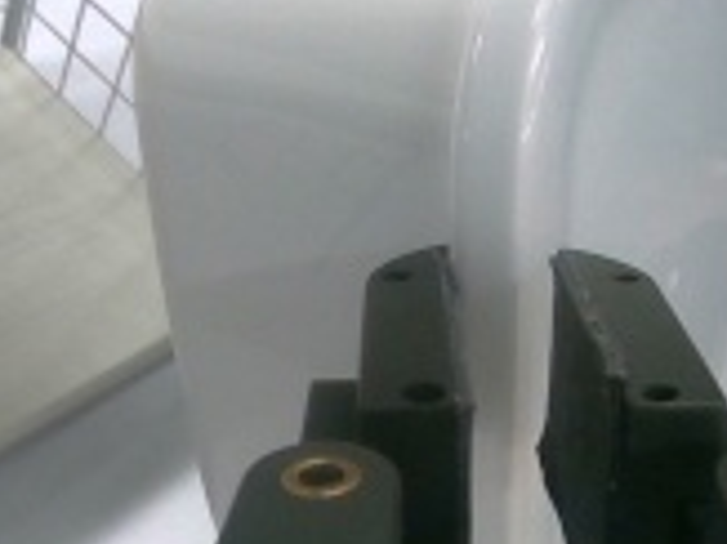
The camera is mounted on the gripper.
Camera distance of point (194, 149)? 16.0 centimetres
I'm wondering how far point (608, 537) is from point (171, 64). 10.8 centimetres
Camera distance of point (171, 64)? 15.8 centimetres
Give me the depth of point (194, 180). 16.2 centimetres
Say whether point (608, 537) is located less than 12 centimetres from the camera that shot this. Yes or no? yes
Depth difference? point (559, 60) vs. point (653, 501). 3.5 centimetres
